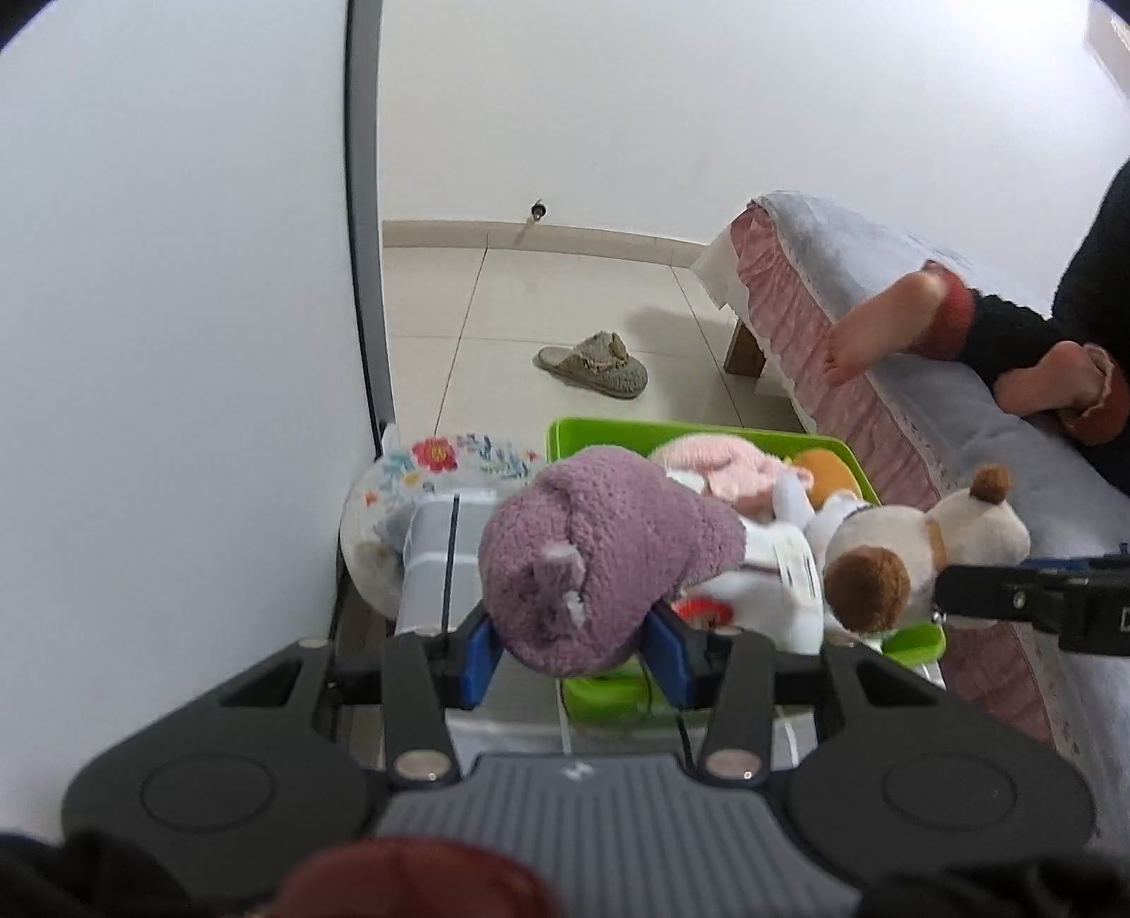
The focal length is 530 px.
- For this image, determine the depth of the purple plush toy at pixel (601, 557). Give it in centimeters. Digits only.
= 12.1
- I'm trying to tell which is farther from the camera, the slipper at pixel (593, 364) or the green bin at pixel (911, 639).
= slipper
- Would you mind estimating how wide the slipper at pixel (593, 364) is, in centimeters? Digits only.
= 21.4
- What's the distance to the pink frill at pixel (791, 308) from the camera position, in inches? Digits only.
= 32.2
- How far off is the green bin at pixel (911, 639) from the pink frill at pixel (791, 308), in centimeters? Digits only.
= 69.8
